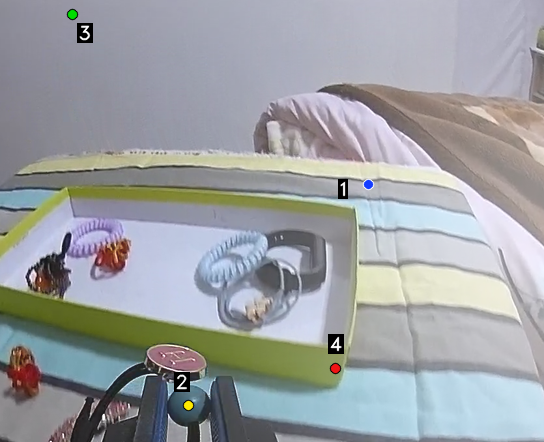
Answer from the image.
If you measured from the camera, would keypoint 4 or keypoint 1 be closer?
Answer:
keypoint 4
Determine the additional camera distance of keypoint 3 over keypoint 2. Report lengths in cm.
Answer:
97.2 centimeters
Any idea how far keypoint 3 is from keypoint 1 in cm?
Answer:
115.5 centimeters
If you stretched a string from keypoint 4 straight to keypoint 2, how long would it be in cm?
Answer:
12.2 centimeters
